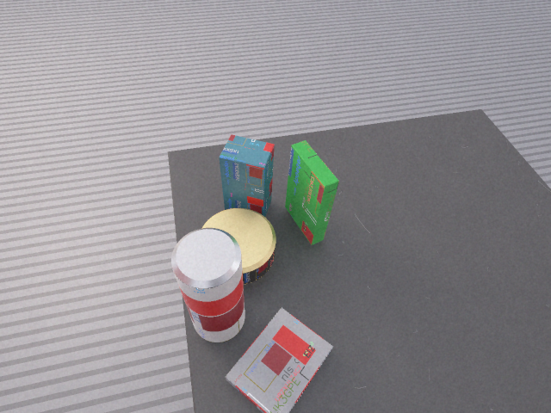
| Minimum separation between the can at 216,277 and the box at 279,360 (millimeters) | 19 mm |
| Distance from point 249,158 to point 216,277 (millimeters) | 157 mm |
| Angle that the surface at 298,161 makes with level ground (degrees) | 89 deg |
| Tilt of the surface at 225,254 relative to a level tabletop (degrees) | 0 deg |
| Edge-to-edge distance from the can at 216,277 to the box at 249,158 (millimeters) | 101 mm |
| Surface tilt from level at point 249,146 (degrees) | 0 deg |
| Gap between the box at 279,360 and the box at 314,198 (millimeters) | 90 mm |
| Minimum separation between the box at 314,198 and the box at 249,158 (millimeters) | 19 mm |
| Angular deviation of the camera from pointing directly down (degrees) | 37 deg |
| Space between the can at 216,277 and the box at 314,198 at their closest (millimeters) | 109 mm |
